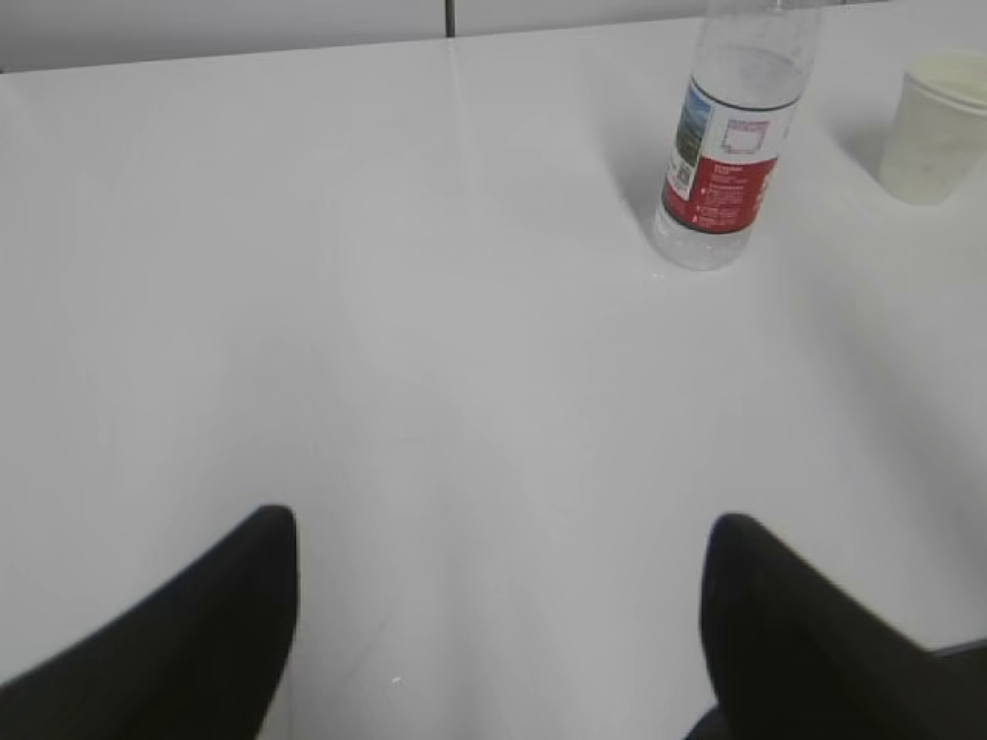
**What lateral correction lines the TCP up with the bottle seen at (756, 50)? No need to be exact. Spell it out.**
right: fourteen centimetres

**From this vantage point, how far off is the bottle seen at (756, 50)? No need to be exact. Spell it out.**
forty-one centimetres

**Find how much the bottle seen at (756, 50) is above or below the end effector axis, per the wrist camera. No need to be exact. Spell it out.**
up: seven centimetres

